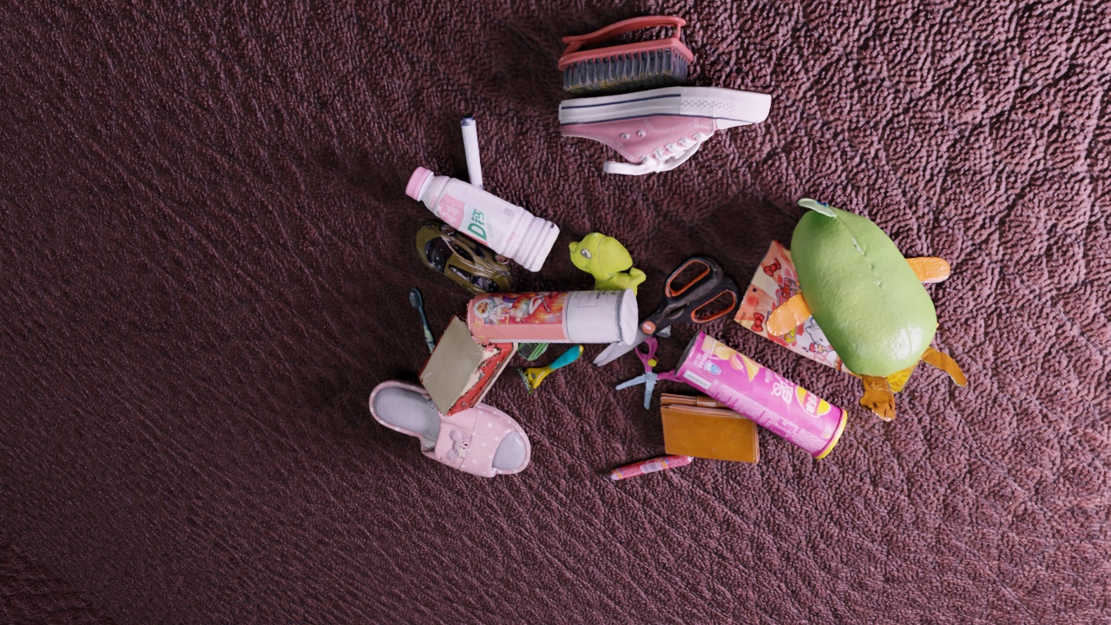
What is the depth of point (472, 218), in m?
0.982
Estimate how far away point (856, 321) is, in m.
0.799
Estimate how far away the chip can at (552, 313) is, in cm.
103.5
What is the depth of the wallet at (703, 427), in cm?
109.4
